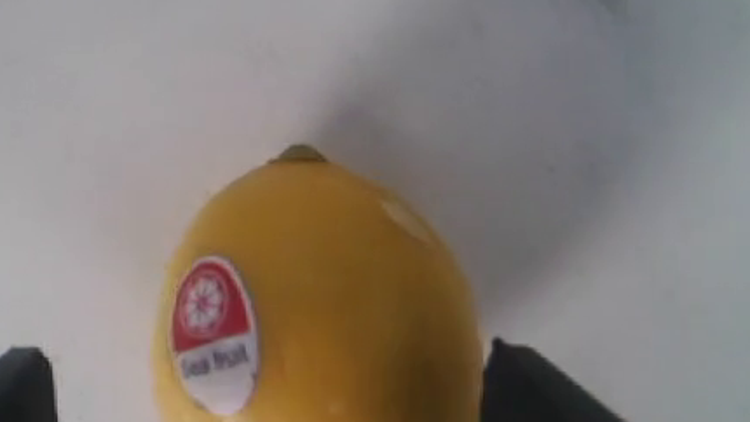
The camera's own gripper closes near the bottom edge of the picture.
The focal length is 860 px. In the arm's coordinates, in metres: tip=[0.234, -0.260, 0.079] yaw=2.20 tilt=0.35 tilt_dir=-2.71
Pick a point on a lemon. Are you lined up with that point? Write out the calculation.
Lemon: pixel (318, 353)
Where the gripper would land: (268, 402)
Offset right in the picture ≈ 0.007 m
Offset up in the picture ≈ 0.007 m
Picture right, in the arm's axes = (cos(yaw), sin(yaw)) = (cos(2.20), sin(2.20)) = (-0.589, 0.808)
Picture up, in the arm's axes = (-sin(yaw), cos(yaw)) = (-0.808, -0.589)
Move = offset right * picture right + offset up * picture up = 0.007 * (-0.589, 0.808) + 0.007 * (-0.808, -0.589) = (-0.010, 0.002) m
New position = tip + move = (0.234, -0.260) + (-0.010, 0.002) = (0.224, -0.258) m
Distance to move = sqrt((-0.010)^2 + 0.002^2) = 0.010 m
Lined up (within 0.02 m)? 0.010 < 0.02, so yes
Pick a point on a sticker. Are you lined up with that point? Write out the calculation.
Sticker: pixel (213, 339)
Where the gripper would land: (268, 402)
Offset right in the picture ≈ -0.008 m
Offset up in the picture ≈ 0.008 m
Picture right, in the arm's axes = (cos(yaw), sin(yaw)) = (cos(2.20), sin(2.20)) = (-0.589, 0.808)
Picture up, in the arm's axes = (-sin(yaw), cos(yaw)) = (-0.808, -0.589)
Move = offset right * picture right + offset up * picture up = -0.008 * (-0.589, 0.808) + 0.008 * (-0.808, -0.589) = (-0.002, -0.011) m
New position = tip + move = (0.234, -0.260) + (-0.002, -0.011) = (0.232, -0.271) m
Distance to move = sqrt((-0.002)^2 + (-0.011)^2) = 0.011 m
Lined up (within 0.02 m)? 0.011 < 0.02, so yes
